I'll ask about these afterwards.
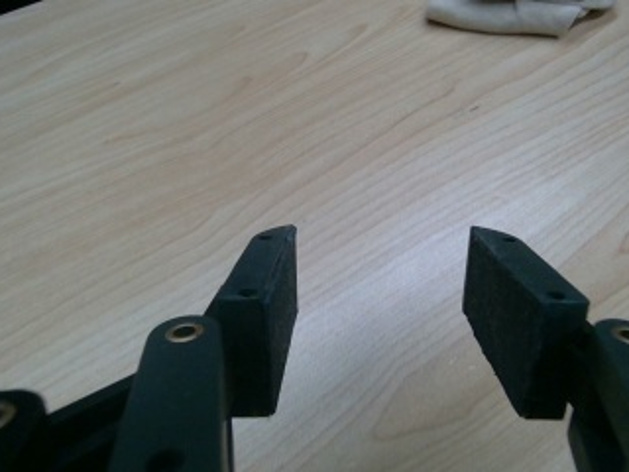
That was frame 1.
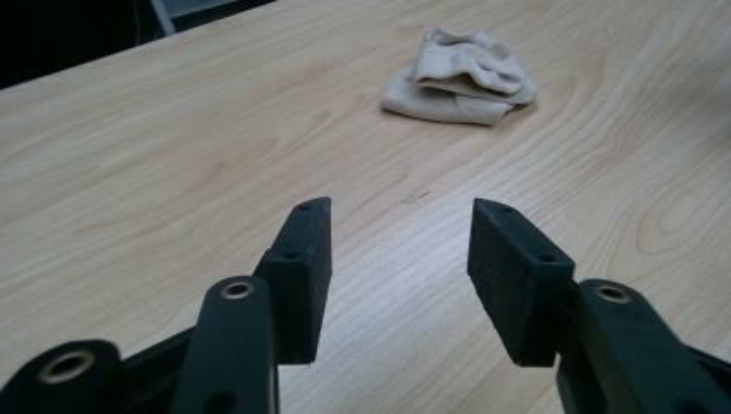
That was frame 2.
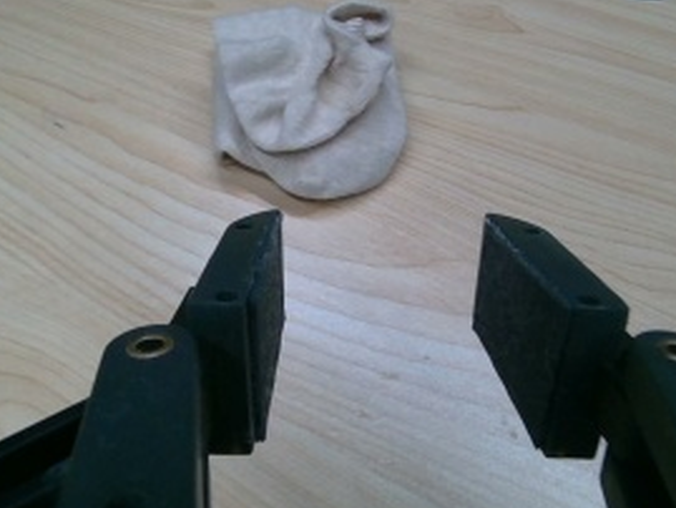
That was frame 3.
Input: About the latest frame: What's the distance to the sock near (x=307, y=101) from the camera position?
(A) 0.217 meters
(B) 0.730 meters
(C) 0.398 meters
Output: (A) 0.217 meters
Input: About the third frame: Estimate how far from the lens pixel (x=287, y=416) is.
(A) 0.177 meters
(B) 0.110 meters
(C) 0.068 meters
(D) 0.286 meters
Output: (A) 0.177 meters
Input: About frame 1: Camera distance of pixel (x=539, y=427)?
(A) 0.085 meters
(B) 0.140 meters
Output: (B) 0.140 meters
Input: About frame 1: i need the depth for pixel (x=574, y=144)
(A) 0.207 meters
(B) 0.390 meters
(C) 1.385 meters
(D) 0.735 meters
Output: (A) 0.207 meters
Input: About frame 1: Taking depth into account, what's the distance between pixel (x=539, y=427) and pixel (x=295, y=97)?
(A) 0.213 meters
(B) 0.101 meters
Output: (A) 0.213 meters
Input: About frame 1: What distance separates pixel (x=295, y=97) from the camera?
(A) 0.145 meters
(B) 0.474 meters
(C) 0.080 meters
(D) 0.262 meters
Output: (D) 0.262 meters
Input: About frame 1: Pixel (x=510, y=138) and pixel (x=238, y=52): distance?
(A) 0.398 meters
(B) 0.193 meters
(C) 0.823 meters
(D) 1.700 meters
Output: (B) 0.193 meters
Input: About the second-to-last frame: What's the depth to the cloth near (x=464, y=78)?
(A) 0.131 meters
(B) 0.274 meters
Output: (B) 0.274 meters
